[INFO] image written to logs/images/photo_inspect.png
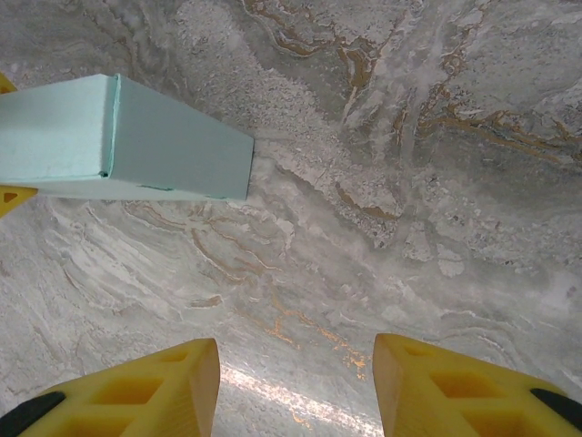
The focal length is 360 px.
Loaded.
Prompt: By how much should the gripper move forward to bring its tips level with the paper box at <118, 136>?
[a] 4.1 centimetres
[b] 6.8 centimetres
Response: [b] 6.8 centimetres

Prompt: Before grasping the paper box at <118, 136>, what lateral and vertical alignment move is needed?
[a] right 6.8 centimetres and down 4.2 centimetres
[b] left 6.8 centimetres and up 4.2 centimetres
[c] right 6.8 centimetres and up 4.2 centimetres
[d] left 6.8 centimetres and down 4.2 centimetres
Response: [b] left 6.8 centimetres and up 4.2 centimetres

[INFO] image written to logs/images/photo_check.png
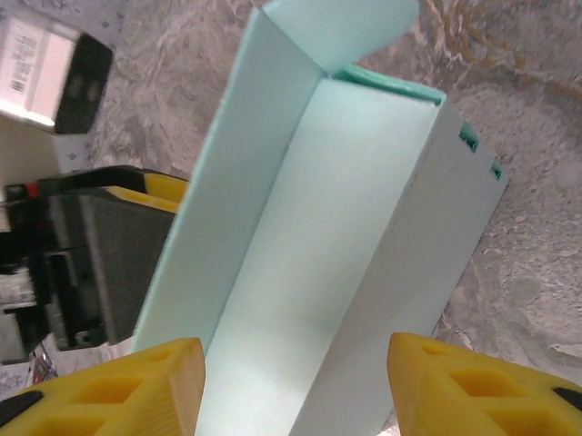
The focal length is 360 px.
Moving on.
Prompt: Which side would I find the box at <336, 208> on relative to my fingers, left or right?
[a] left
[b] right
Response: [b] right

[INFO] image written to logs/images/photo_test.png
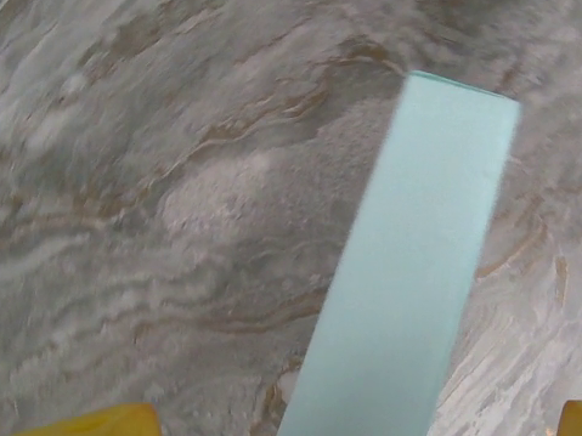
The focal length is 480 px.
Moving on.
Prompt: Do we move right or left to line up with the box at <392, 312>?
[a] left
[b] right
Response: [b] right

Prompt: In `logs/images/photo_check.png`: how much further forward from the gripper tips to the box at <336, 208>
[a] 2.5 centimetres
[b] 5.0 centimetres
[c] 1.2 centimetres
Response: [a] 2.5 centimetres

